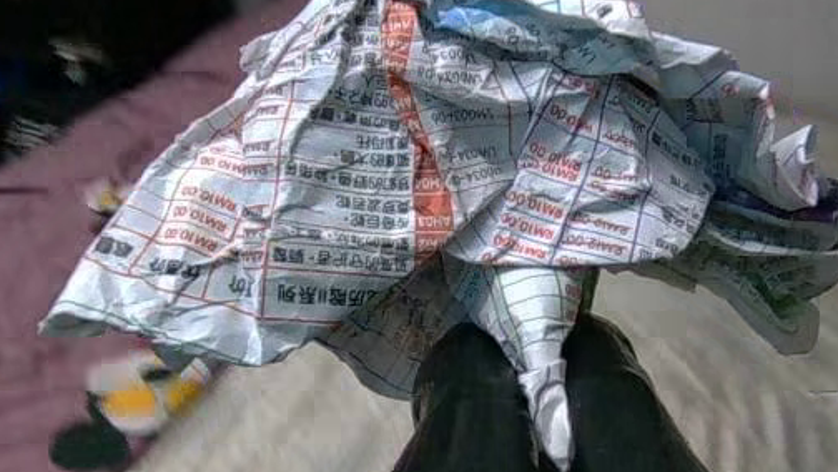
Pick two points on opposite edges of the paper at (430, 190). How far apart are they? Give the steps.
Physical size ≈ 10.7 cm
Endpoints: (189, 127), (818, 292)
Size in the image = √((818 - 189)² + (292 - 127)²) = 650 px
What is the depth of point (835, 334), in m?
0.701
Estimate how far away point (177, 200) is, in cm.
10.1
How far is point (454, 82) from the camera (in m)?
0.100
